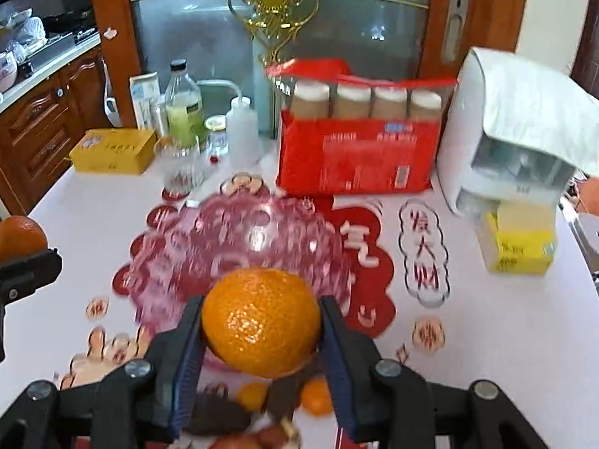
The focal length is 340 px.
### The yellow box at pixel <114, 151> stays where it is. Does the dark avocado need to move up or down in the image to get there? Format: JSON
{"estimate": "up"}

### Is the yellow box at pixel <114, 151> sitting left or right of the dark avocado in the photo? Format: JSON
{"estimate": "left"}

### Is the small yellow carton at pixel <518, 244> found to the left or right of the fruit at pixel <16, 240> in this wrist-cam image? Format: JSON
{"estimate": "right"}

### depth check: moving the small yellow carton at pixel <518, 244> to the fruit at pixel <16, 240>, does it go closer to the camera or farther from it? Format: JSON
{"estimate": "closer"}

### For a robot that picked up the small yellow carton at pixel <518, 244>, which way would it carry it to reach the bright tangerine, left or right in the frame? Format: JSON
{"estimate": "left"}

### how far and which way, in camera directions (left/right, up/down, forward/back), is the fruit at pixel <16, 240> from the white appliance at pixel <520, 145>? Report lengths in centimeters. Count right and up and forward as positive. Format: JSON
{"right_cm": -50.8, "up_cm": -11.6, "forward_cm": -24.4}

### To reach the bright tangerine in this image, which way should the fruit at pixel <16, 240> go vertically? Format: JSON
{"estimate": "down"}

